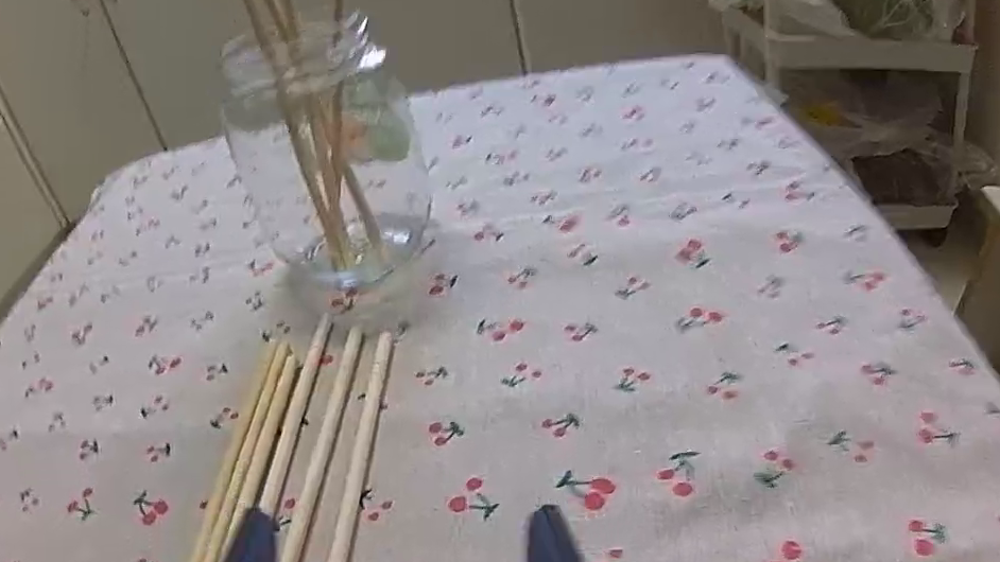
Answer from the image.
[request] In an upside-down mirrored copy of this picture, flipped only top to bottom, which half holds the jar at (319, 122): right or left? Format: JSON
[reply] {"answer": "left"}
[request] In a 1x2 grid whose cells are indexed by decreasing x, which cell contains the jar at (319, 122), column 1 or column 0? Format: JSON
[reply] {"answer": "column 1"}
